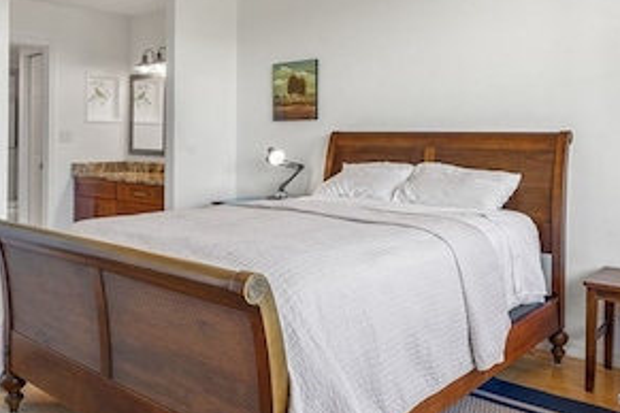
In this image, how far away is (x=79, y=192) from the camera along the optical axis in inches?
241

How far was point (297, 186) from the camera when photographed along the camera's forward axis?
15.8 ft

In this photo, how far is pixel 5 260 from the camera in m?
2.75

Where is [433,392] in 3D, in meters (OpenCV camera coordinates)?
(0.45, 0.66, 2.27)

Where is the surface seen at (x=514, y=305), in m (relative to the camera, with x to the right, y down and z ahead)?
(0.98, 0.46, 2.93)

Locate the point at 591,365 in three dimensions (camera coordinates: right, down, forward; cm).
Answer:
(137, 75, 300)

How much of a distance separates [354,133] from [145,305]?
101 inches

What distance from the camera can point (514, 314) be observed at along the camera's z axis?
9.70 feet

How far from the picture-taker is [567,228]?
11.2 ft

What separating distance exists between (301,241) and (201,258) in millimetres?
399

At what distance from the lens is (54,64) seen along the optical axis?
5.86 metres

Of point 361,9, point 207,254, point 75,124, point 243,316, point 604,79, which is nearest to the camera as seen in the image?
point 243,316

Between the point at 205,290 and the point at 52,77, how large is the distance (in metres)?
4.97

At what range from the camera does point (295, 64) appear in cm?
468

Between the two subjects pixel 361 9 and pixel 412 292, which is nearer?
pixel 412 292

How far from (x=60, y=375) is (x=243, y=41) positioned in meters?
3.36

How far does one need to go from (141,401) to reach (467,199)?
6.44 ft

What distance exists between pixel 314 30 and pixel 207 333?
10.6ft

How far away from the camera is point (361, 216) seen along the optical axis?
3.00m

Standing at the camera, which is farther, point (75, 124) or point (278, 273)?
point (75, 124)

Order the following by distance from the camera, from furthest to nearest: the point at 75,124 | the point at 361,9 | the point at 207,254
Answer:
the point at 75,124 → the point at 361,9 → the point at 207,254

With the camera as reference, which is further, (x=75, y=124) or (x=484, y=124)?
(x=75, y=124)

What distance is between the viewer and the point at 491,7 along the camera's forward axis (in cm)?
356
